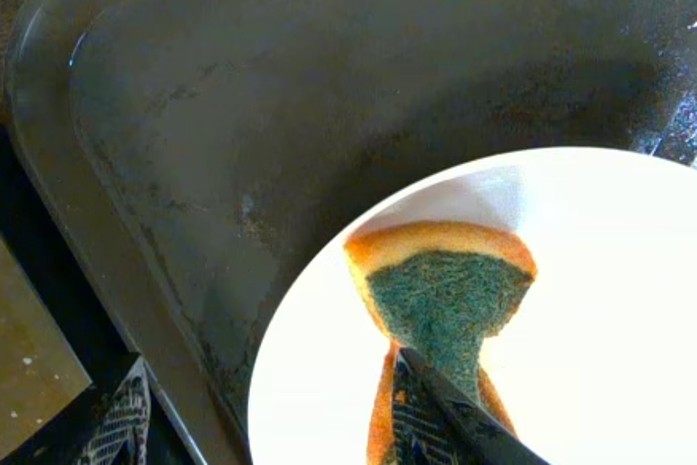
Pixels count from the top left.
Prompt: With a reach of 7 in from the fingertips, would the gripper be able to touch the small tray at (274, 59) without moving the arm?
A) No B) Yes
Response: B

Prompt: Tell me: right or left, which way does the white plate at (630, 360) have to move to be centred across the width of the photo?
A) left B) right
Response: A

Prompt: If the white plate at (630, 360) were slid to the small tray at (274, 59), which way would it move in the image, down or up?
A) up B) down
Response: A

